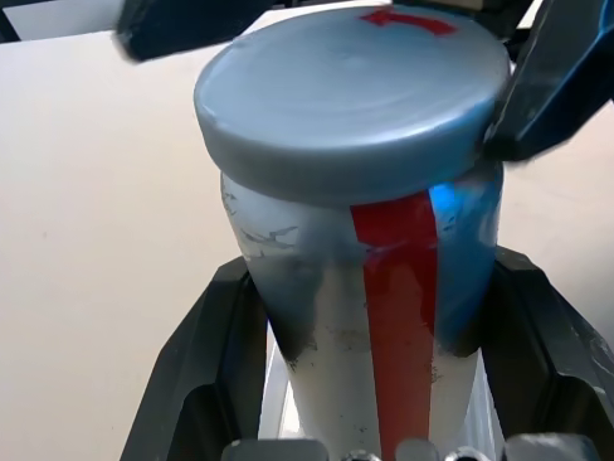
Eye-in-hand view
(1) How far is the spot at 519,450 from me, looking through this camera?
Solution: 6.5 centimetres
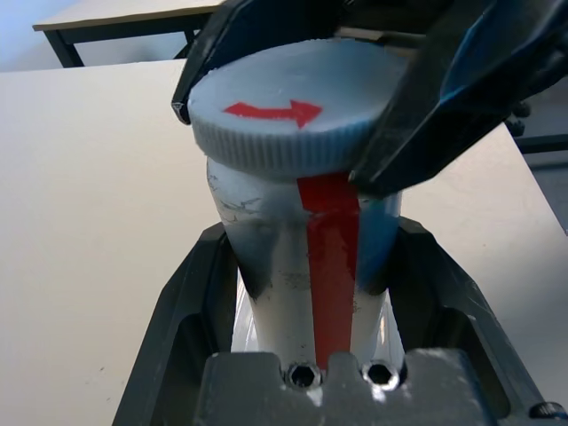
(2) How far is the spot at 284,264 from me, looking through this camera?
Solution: 9.9 centimetres
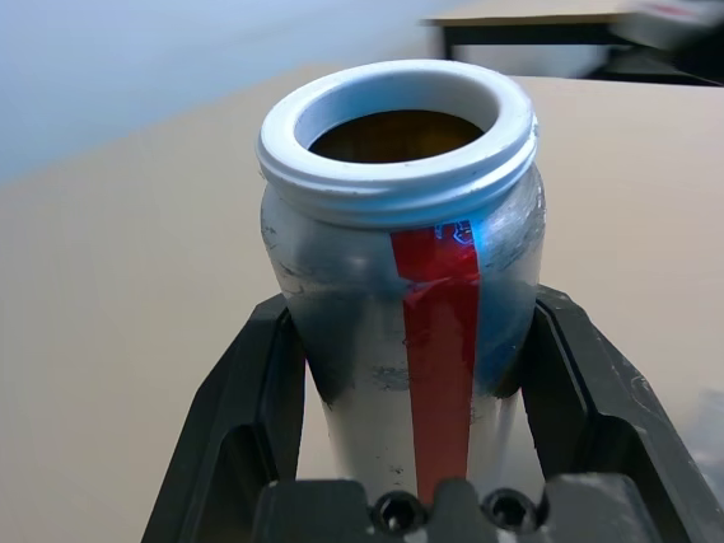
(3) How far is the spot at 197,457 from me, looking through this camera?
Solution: 7.4 centimetres
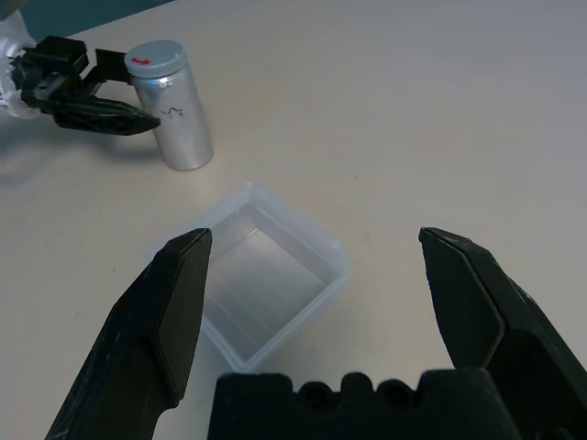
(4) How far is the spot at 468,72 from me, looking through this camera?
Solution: 48.1 centimetres
